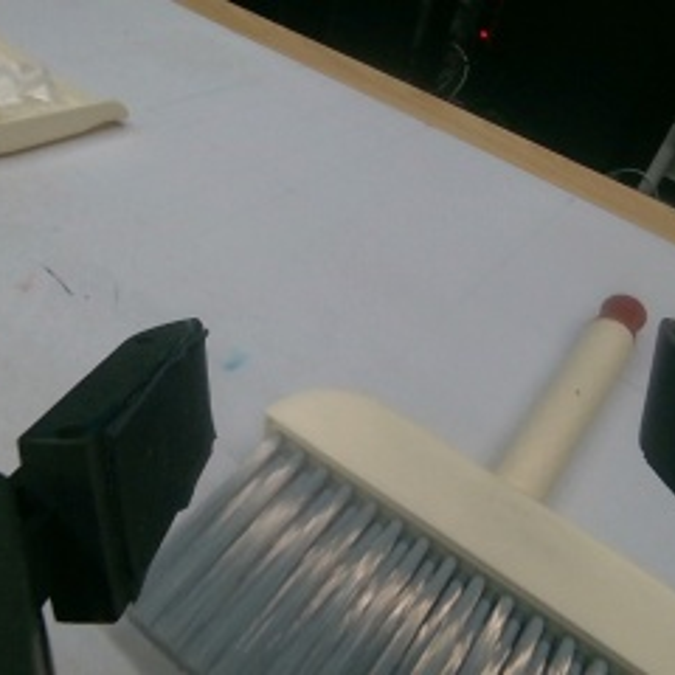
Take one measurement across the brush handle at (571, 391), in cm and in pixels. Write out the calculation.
Actual size ≈ 2.1 cm
Edge pixels: (552, 380), (598, 407)
Size in the image = √((598 − 552)² + (407 − 380)²) = 53 px
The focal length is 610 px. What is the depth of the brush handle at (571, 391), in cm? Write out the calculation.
Distance from the camera = focal length × actual size / size in the image = 610 × 2.1 / 53 = 24.2 cm
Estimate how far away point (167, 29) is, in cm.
48.6
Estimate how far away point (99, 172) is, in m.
0.322
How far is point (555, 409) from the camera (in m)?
0.240
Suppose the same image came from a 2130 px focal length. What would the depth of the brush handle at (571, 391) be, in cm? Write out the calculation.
Distance from the camera = focal length × actual size / size in the image = 2130 × 2.1 / 53 = 84.4 cm
